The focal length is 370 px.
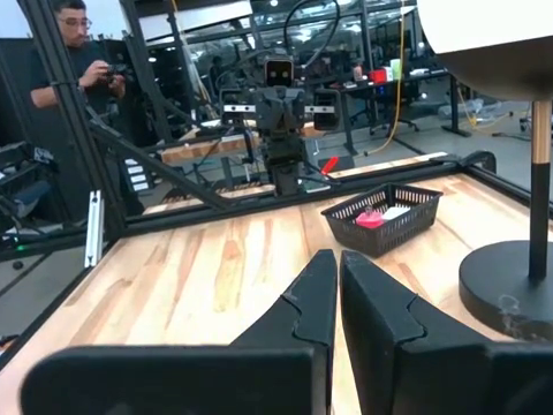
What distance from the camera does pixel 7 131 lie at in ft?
10.291

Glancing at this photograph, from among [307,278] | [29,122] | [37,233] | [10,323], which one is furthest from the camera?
[29,122]

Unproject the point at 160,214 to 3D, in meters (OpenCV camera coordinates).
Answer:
(-0.245, 0.016, 0.824)

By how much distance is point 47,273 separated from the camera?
2769 mm

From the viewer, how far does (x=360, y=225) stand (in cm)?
54.2

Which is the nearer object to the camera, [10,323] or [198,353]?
[198,353]

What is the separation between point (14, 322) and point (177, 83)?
6.432 feet

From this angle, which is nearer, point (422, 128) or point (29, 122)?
point (29, 122)

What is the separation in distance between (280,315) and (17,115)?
3582mm

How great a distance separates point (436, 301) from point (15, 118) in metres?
3.493

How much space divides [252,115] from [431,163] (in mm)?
434

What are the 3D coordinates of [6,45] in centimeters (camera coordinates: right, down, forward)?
(-196.9, -118.5, 289.2)

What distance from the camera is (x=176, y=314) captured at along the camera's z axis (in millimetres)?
485

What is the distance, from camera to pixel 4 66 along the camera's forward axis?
2.883 m

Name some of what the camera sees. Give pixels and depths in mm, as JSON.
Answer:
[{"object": "frame rail", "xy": [66, 78], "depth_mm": 672}]

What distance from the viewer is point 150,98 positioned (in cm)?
194.0

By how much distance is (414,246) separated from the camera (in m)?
0.517

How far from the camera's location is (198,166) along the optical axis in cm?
182.5
